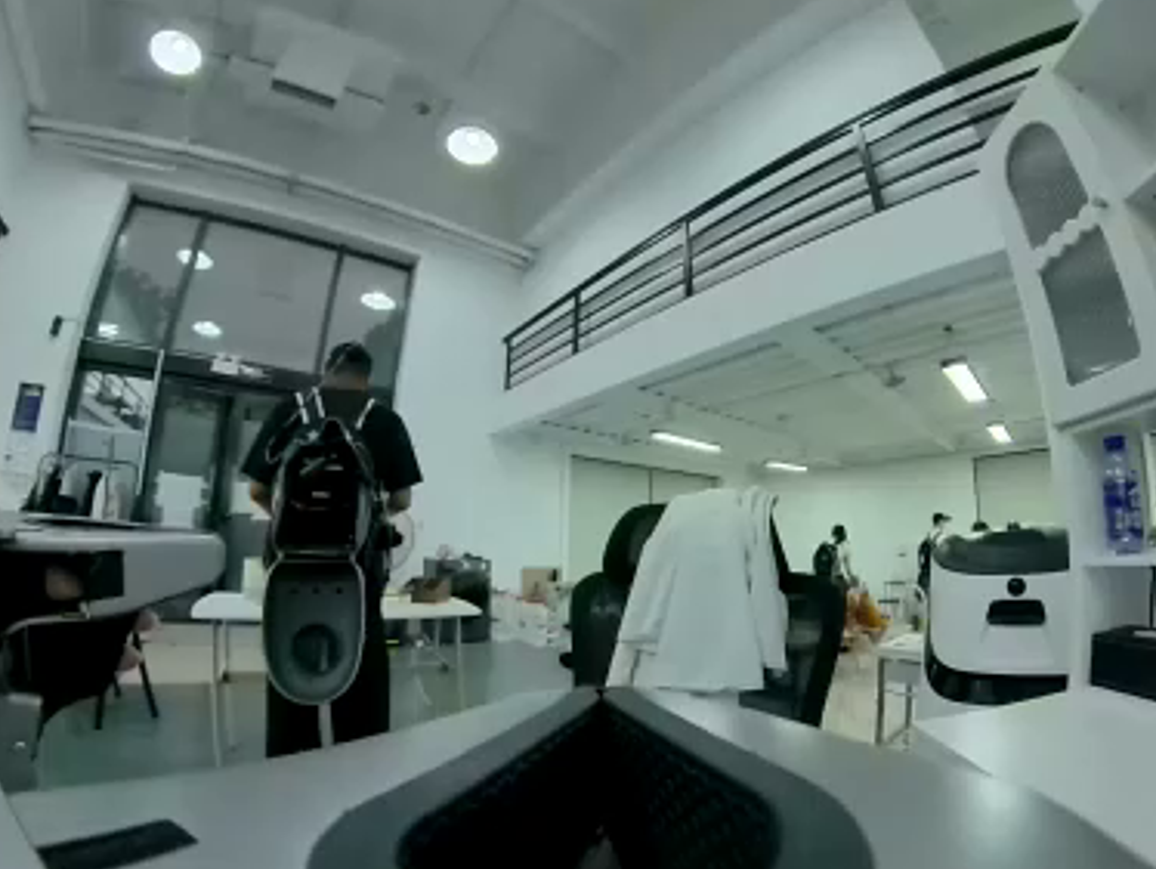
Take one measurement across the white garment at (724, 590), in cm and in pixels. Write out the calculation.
Physical size ≈ 25.5 cm
Endpoints: (632, 590), (777, 590)
Size in pixels = 777 - 632 = 145 px
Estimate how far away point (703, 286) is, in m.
3.523
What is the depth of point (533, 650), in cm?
417.9
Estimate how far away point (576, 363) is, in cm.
431.7
